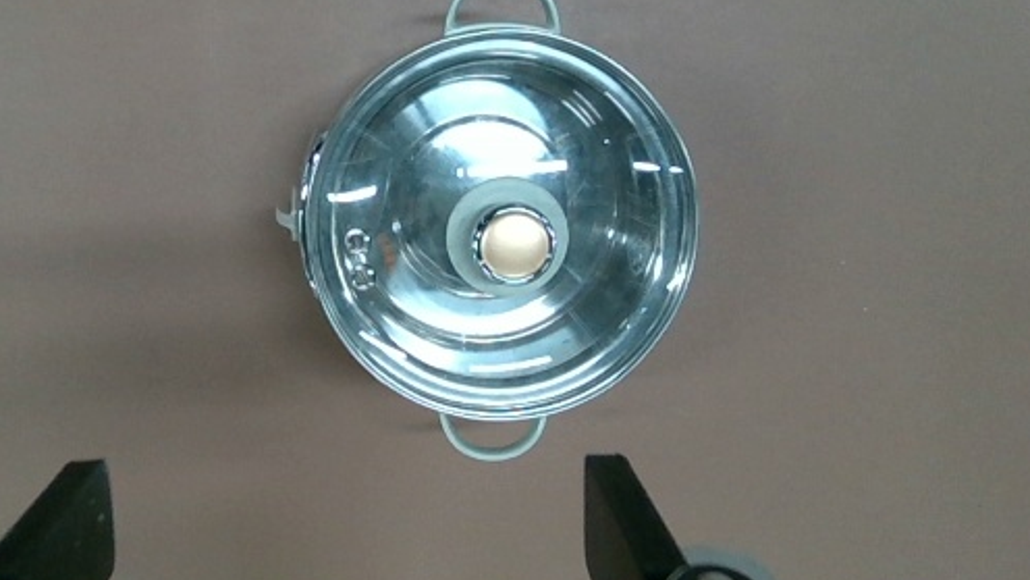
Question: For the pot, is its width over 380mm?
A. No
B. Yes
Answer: A

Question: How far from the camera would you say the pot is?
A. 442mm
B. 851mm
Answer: A

